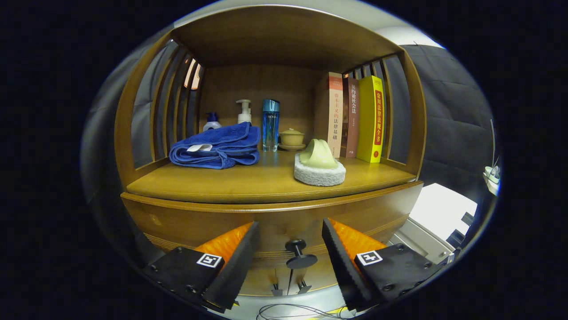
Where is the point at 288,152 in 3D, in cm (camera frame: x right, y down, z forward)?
(0.2, -4.8, 44.1)

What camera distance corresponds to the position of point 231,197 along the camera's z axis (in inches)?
5.91

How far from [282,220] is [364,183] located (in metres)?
0.137

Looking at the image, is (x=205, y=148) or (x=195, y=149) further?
(x=205, y=148)

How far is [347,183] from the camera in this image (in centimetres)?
19.7

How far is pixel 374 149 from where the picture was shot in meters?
0.326

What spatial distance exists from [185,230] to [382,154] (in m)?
0.449

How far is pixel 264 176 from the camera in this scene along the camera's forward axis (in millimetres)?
216

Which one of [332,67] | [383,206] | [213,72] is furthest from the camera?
[332,67]

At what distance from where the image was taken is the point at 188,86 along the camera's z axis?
0.929 ft

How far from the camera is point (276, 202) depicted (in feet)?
0.526

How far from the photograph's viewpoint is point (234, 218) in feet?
0.431

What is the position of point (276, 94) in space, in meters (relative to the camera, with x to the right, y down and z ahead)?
(-0.040, -0.287, 0.449)

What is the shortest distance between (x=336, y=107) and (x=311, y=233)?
0.339m

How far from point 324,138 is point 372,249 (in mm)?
351

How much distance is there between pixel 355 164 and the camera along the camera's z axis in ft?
1.041

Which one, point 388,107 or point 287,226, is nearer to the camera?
point 287,226

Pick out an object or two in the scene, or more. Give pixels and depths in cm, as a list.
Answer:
- countertop (266, 182): 19.4 cm
- shut drawer (275, 220): 13.9 cm
- towel (217, 149): 22.7 cm
